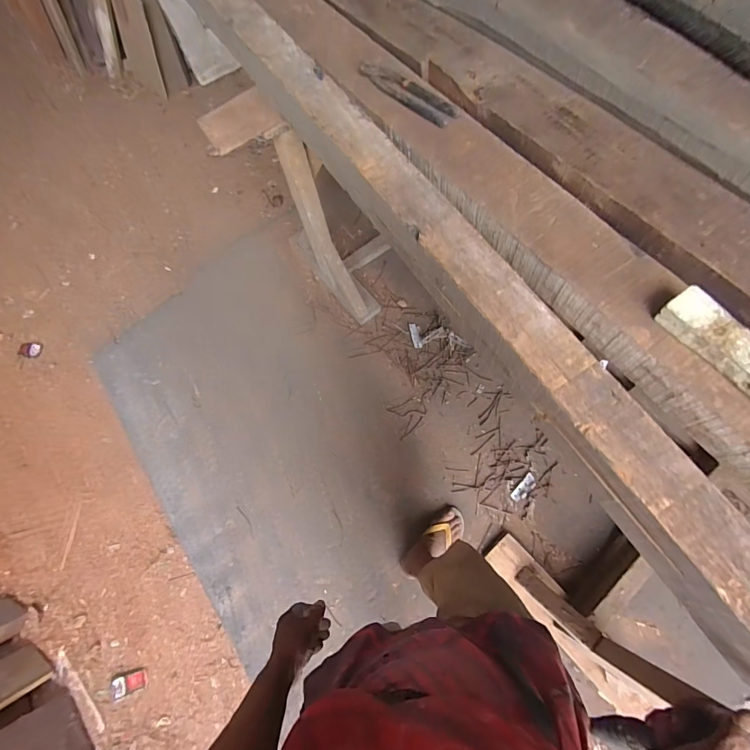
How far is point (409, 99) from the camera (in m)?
0.663
